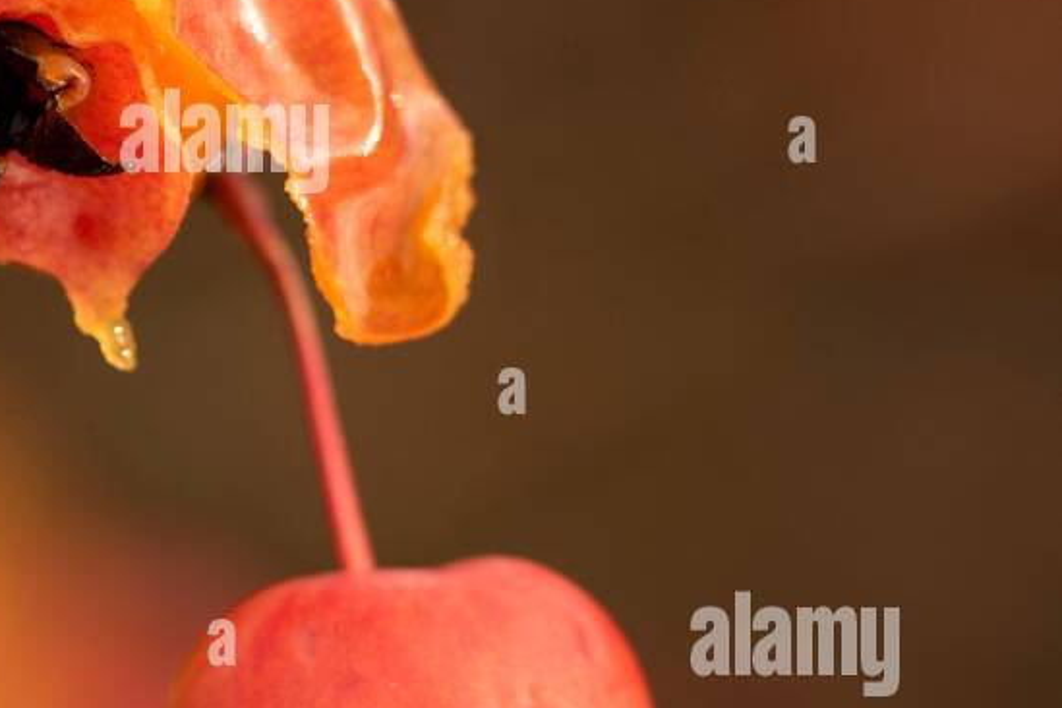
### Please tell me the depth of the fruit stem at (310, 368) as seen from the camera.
about 0.17 meters

